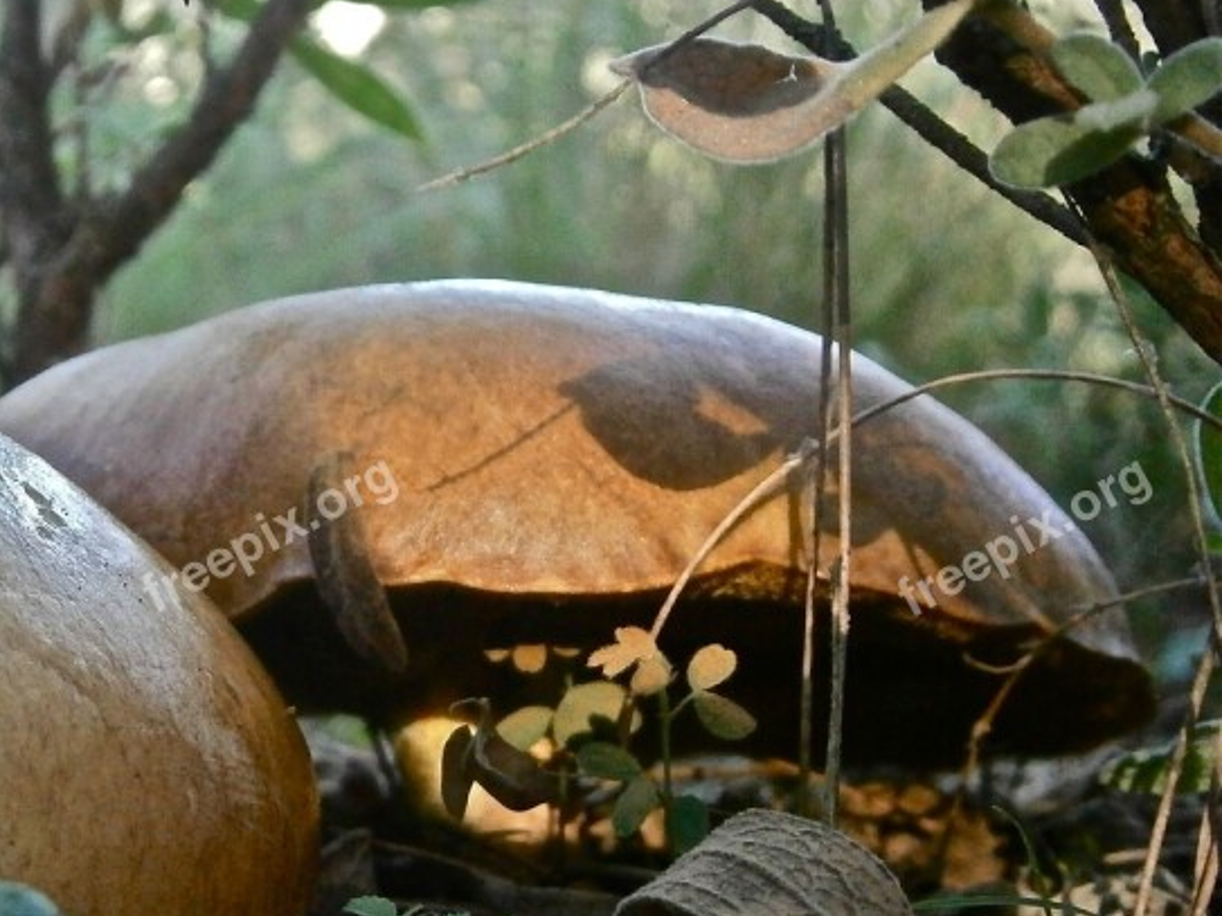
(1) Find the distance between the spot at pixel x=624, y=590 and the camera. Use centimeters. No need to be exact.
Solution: 30
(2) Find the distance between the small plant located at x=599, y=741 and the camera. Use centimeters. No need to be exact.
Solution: 31
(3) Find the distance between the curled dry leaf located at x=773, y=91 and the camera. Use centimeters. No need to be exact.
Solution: 25
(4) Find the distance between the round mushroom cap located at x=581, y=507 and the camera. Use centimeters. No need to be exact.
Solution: 31
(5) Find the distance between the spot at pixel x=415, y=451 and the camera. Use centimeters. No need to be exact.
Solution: 31
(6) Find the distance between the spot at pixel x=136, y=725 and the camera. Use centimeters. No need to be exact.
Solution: 26
